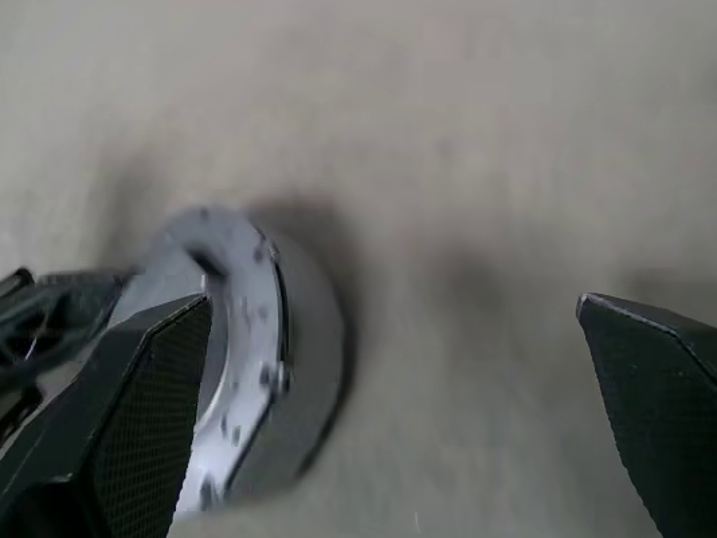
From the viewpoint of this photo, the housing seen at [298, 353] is 130 mm away.
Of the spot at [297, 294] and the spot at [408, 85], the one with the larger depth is the spot at [408, 85].
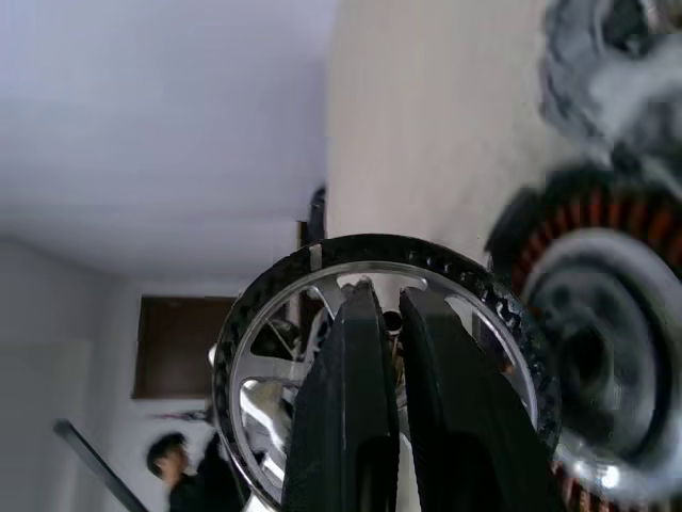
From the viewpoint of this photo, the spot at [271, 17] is 819 mm away.
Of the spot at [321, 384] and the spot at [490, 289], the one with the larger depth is the spot at [490, 289].
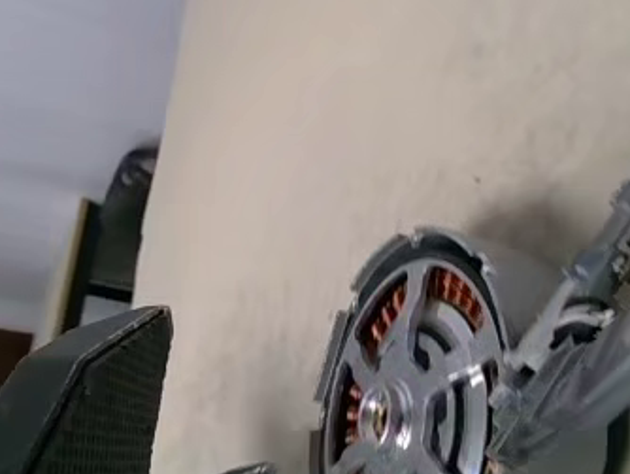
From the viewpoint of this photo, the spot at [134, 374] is 87 mm away.
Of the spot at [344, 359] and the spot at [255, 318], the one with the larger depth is the spot at [255, 318].
